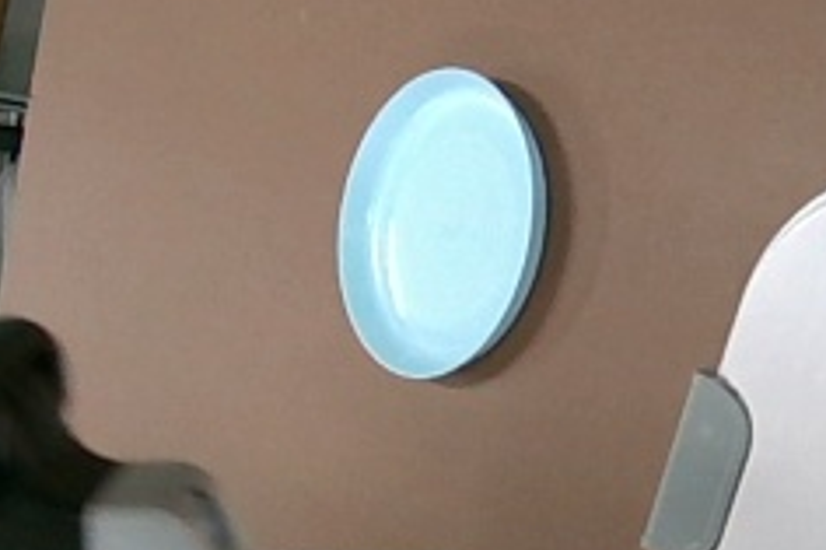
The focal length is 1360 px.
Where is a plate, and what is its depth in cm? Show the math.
Position in the image: (442, 218)
Endpoints: (442, 68), (442, 373)
Apparent span = 373 - 68 = 305 px
Actual span ≈ 18.3 cm
Distance = focal length · actual span / apparent span = 1360 · 18.3 / 305 = 81.6 cm
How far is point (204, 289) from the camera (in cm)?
103.8
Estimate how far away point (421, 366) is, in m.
0.802
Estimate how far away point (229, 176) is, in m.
1.030
